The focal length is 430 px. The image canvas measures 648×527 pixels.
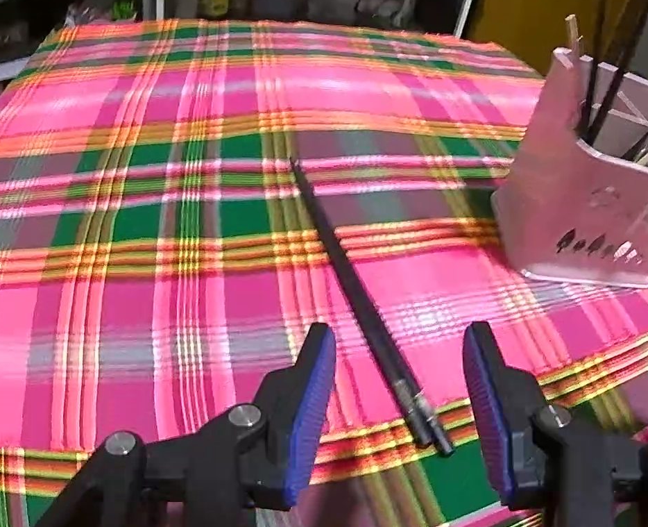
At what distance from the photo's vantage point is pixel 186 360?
0.711ft

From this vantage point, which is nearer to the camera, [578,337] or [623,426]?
[623,426]

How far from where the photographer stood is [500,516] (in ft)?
0.567

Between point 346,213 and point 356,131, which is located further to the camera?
point 356,131

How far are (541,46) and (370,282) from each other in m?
1.761

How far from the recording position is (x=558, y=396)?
0.713 feet

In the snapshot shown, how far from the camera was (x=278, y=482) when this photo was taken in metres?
0.070

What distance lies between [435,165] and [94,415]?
1.034ft

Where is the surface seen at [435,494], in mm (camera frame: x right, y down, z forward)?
(49, 114, 182)

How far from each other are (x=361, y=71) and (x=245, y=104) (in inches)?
6.16

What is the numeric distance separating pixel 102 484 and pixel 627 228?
0.312 meters

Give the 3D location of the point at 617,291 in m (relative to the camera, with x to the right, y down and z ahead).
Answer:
(0.226, 0.027, 0.276)

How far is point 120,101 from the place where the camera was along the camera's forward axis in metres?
0.366

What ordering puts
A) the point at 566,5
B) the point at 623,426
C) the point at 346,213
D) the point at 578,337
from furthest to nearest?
the point at 566,5 → the point at 346,213 → the point at 578,337 → the point at 623,426

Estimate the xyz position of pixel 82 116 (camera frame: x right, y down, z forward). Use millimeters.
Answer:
(-237, -130, 346)

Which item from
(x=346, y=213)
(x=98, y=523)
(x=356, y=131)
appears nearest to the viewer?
(x=98, y=523)

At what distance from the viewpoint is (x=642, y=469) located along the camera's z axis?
0.058 m

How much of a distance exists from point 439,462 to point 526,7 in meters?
1.718

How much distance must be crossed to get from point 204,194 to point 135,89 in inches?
7.33

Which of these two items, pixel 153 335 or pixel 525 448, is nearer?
pixel 525 448

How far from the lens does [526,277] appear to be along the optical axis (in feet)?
0.918

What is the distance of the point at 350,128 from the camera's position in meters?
0.365

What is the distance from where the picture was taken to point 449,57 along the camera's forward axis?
0.550 meters
